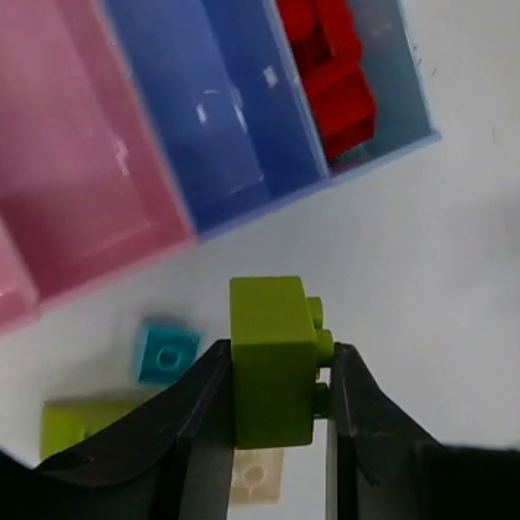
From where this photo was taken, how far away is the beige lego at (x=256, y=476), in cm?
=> 28.9 centimeters
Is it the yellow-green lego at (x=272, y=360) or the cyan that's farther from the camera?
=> the cyan
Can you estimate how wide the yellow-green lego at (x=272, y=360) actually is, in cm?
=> 2.3 centimeters
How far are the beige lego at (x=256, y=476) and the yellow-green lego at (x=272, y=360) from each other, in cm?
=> 17.9 centimeters
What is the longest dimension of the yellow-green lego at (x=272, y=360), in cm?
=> 4.3 centimeters
